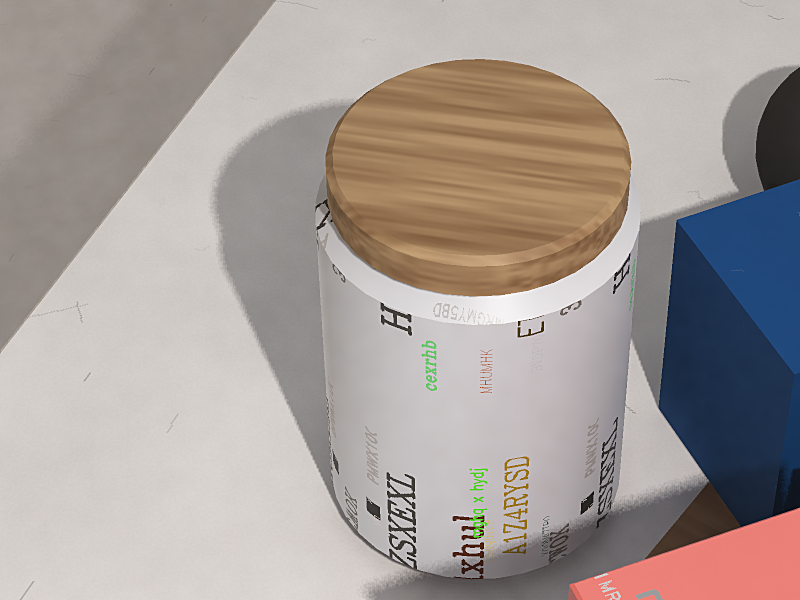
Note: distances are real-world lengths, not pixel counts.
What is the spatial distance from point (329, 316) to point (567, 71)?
0.243 m

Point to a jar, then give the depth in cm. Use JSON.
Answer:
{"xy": [476, 314], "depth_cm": 59.6}

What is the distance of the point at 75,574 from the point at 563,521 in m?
0.148

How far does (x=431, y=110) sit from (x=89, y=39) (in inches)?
60.06

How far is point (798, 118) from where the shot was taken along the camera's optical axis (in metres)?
0.739

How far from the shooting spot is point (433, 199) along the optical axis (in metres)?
0.600

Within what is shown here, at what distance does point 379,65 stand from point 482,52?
3.9 cm

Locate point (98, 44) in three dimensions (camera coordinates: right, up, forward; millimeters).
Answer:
(-279, 237, 2104)

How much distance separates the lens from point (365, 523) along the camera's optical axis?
0.680m

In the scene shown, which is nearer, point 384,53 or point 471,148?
point 471,148

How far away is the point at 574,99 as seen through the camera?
24.69 inches

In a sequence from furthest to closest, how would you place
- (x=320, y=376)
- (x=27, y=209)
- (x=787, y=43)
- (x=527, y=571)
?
(x=27, y=209)
(x=787, y=43)
(x=320, y=376)
(x=527, y=571)

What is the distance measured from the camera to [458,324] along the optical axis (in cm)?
59.7

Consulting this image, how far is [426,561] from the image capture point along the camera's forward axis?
67.3 cm

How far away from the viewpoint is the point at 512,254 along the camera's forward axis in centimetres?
58.6

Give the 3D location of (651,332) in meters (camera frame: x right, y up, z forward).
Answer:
(0.083, -0.011, 0.751)

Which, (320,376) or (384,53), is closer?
(320,376)

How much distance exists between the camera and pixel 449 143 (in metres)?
0.616
